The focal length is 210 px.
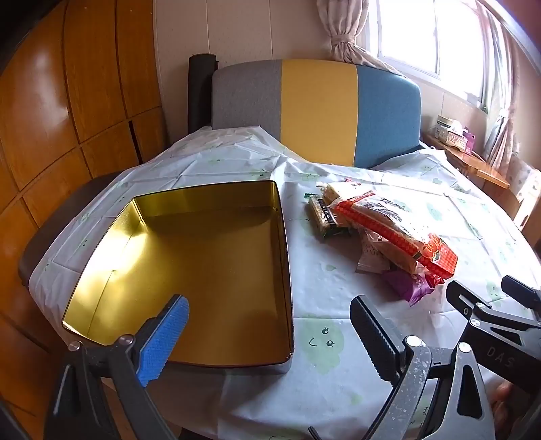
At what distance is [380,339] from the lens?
70 millimetres

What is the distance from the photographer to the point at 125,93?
2.500ft

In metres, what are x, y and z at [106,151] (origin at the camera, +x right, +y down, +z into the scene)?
(-0.841, -0.438, 0.767)

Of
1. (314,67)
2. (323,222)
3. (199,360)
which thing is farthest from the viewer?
(314,67)

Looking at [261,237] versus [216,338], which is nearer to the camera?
[216,338]

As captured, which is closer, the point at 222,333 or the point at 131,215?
the point at 222,333

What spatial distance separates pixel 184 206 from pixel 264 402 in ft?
1.078

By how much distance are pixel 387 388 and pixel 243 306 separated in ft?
0.608

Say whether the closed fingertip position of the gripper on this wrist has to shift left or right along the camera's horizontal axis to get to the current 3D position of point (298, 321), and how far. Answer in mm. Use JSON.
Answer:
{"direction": "right", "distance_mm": 32}

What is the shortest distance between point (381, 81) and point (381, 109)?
0.160 metres

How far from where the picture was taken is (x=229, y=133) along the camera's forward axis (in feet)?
2.592

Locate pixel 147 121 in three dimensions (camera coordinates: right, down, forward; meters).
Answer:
(-0.782, -0.743, 1.032)

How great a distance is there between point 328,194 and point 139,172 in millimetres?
581

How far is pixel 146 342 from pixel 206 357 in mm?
146

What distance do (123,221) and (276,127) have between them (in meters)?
0.849

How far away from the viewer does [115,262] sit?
280 millimetres

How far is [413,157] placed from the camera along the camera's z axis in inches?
30.62

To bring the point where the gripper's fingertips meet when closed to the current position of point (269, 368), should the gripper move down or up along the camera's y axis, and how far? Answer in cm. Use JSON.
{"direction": "down", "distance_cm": 6.8}

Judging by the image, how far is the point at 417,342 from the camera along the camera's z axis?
6.0 cm

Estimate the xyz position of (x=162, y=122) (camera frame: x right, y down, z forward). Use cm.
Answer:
(-75.6, -81.1, 117.5)

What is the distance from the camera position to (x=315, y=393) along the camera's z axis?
14.9 cm

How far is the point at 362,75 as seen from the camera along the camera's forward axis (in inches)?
27.90

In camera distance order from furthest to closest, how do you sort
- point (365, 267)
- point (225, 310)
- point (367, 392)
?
point (365, 267)
point (225, 310)
point (367, 392)

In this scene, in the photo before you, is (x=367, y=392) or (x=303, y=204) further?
(x=303, y=204)

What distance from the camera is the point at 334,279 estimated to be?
0.246m

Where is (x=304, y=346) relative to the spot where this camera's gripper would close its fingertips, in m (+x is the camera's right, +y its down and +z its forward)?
(0.036, 0.075, 0.055)

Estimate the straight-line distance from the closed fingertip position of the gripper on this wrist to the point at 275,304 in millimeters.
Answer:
104
